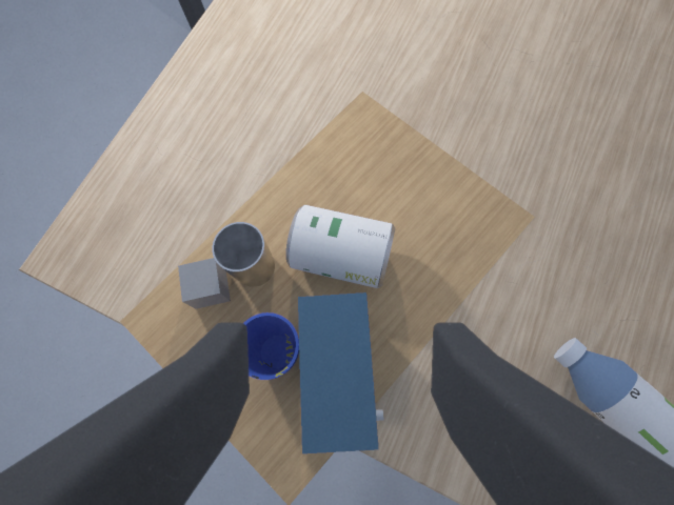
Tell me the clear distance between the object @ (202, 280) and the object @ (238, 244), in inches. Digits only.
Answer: 0.3
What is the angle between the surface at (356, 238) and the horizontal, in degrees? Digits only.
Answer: 1
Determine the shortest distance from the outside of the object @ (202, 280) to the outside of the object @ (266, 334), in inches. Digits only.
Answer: 2.1
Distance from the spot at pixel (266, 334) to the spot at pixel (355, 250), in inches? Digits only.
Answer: 5.5
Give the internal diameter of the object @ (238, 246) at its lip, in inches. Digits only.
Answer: 2.0
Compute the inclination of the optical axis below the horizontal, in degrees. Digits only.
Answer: 72
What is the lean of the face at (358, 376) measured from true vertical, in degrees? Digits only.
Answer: 90
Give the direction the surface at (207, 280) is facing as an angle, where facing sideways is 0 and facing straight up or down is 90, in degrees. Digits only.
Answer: 90
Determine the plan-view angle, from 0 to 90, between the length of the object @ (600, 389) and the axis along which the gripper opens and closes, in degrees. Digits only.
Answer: 47
